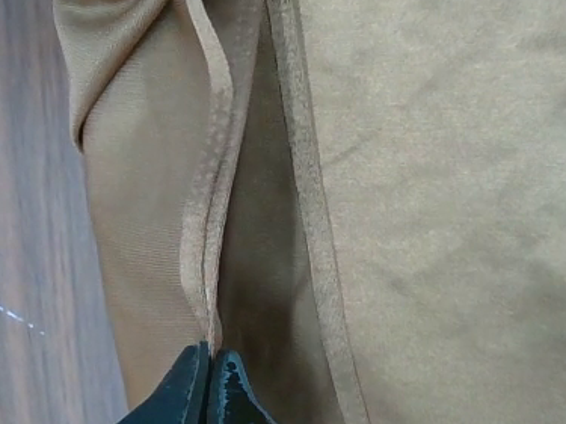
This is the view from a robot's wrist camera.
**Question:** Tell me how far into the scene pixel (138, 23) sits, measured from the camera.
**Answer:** 173 mm

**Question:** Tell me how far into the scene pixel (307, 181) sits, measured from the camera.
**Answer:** 161 mm

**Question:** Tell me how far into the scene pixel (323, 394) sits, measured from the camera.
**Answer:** 161 mm

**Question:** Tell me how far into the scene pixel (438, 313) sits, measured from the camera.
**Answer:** 155 mm

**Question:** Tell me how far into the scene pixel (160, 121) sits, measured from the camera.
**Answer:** 177 mm

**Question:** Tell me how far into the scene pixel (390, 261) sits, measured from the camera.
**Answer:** 158 mm

